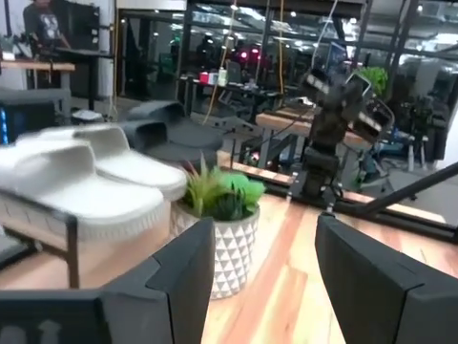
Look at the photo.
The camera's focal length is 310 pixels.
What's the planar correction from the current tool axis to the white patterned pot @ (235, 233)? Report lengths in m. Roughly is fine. left 0.01, down 0.16
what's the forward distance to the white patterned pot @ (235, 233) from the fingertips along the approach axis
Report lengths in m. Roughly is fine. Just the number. 0.27
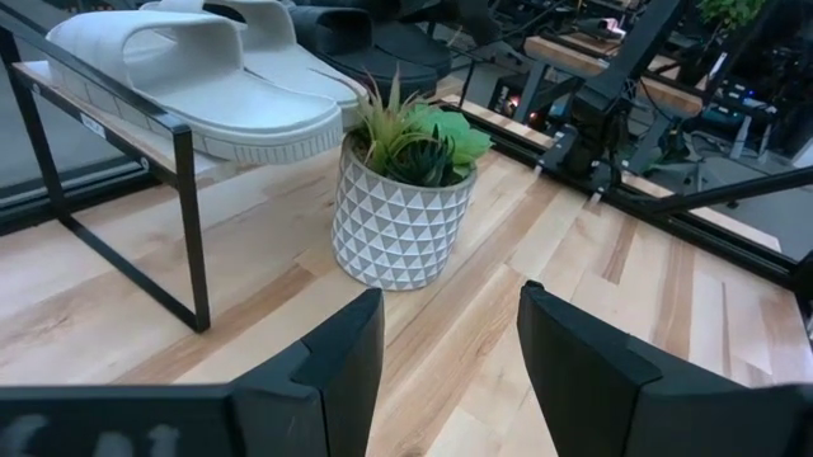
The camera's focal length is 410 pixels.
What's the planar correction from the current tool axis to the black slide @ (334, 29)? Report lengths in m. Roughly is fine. left 0.09, up 0.11
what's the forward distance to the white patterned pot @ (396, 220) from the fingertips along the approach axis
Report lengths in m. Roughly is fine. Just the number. 0.25
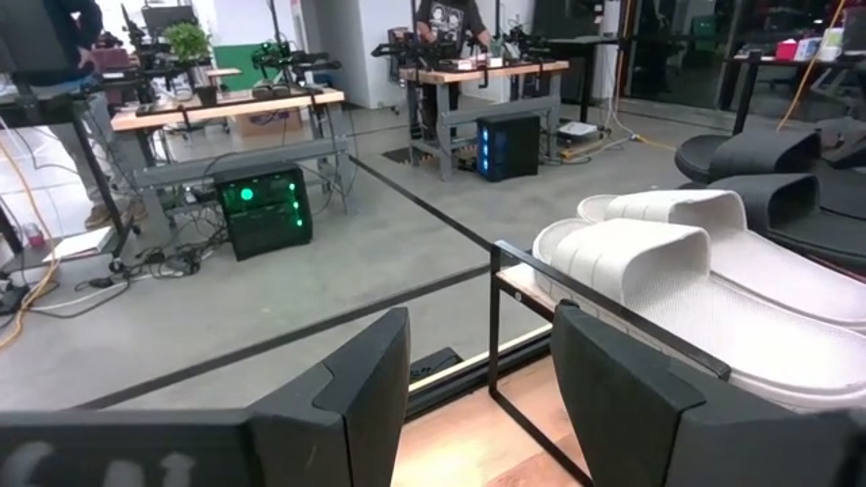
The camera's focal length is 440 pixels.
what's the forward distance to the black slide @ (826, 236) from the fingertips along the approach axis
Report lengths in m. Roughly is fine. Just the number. 0.25
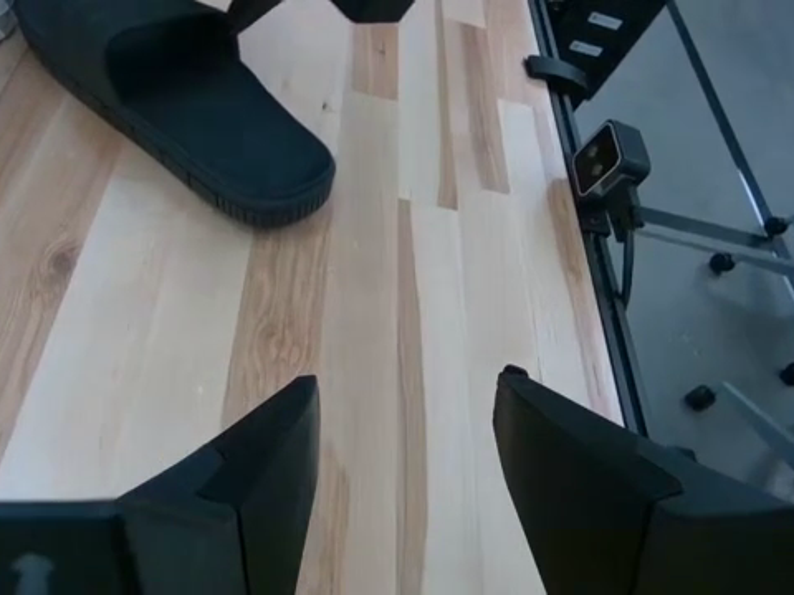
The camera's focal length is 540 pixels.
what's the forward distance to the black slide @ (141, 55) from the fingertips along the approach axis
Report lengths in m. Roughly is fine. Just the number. 0.24
